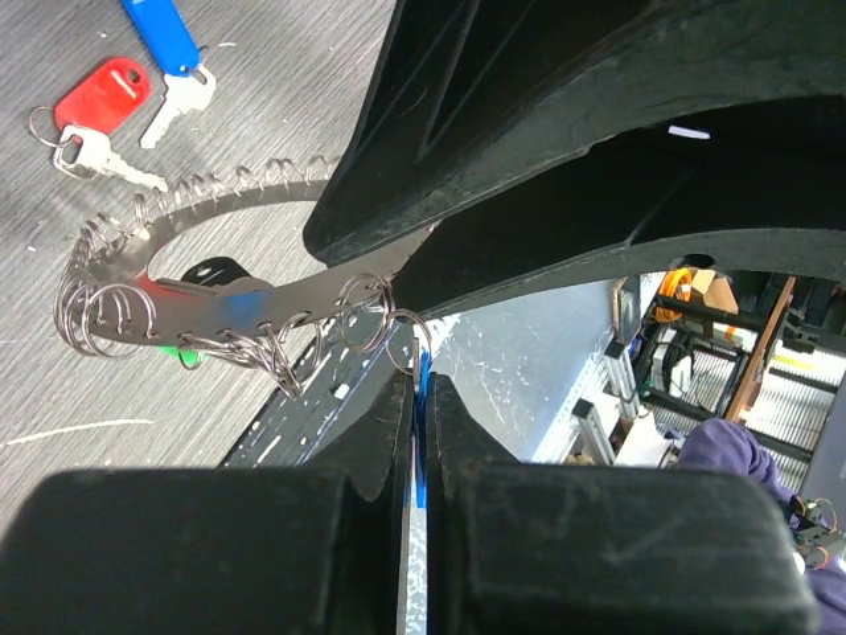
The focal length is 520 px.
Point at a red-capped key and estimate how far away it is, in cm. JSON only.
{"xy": [106, 95], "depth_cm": 24.2}
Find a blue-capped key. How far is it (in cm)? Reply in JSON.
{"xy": [164, 35], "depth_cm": 25.1}
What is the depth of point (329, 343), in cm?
38.9
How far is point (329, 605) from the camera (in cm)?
3.4
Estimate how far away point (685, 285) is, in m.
3.696
